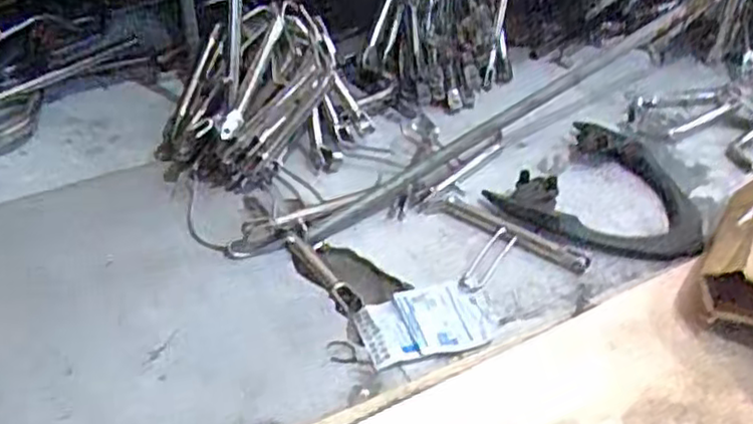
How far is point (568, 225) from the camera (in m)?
1.102
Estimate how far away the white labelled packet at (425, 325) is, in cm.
92.1
